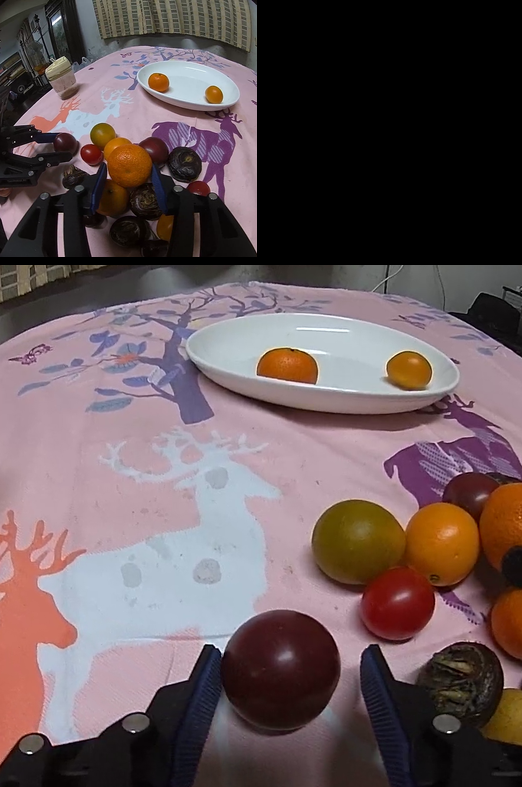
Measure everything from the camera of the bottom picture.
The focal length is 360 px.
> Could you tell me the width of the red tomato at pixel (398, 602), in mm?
32 millimetres or so.
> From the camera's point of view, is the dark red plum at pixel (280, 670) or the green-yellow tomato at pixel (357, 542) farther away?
Looks like the green-yellow tomato.
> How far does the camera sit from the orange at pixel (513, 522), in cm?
Looks like 13.3 centimetres.
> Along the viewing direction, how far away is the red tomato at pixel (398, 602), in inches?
Depth: 5.3 inches.
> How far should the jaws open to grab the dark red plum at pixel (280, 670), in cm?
Roughly 4.0 centimetres.
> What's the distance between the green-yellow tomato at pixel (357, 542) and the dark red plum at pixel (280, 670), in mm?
Looks like 65 millimetres.
